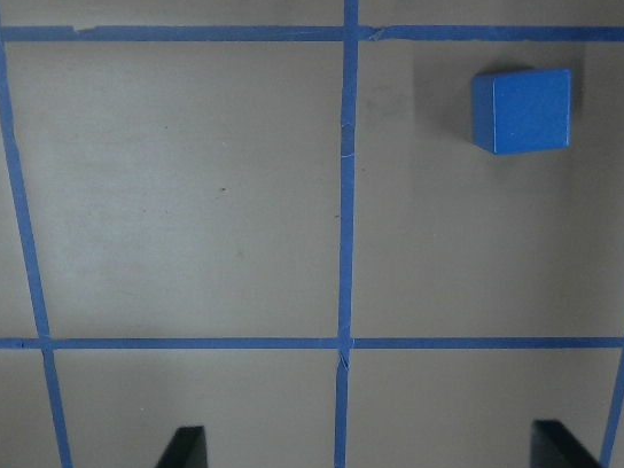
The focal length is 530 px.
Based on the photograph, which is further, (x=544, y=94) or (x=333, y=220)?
(x=333, y=220)

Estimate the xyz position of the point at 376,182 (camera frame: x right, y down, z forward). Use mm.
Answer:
(48, -38, 398)

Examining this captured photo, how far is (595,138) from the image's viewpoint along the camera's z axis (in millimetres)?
386

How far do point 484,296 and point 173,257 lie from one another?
248 mm

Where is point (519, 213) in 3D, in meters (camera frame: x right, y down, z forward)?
(0.158, -0.015, 0.404)

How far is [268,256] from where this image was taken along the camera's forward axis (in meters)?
0.416

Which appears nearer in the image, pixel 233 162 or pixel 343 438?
pixel 233 162

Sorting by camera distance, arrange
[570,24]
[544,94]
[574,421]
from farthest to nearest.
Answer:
[574,421] → [570,24] → [544,94]

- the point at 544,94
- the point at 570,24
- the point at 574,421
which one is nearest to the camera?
the point at 544,94

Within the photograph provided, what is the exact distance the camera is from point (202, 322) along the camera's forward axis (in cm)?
43.4

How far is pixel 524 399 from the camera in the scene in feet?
1.480

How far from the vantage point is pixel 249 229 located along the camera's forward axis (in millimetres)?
410

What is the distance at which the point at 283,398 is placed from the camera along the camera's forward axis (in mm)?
454

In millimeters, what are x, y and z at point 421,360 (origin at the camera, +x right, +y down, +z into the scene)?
(91, 106, 441)

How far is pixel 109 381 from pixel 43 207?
0.154 meters

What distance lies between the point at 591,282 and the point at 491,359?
0.101 metres

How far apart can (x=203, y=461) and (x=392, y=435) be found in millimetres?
355

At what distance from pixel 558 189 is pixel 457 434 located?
0.742 ft

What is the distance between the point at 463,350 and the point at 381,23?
0.863 ft

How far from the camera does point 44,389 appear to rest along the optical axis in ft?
1.490

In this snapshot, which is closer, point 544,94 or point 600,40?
point 544,94

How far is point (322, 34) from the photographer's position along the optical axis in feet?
1.211

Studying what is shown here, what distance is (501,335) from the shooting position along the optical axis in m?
0.434
